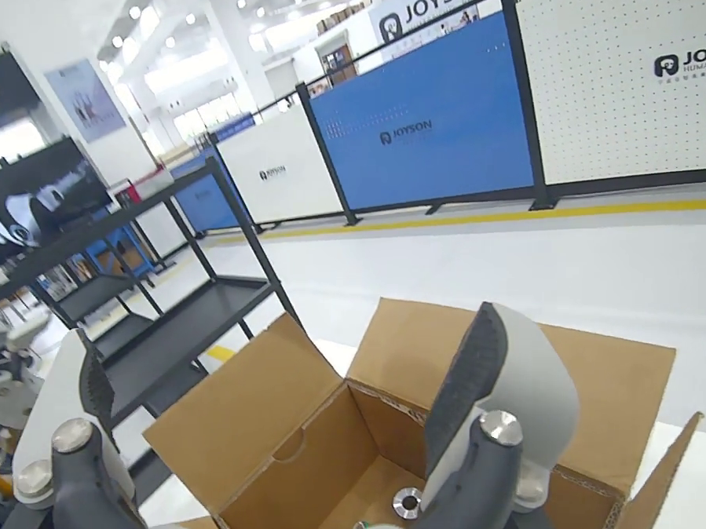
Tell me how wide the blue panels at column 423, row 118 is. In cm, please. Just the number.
99.6
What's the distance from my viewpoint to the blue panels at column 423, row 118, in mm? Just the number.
2447
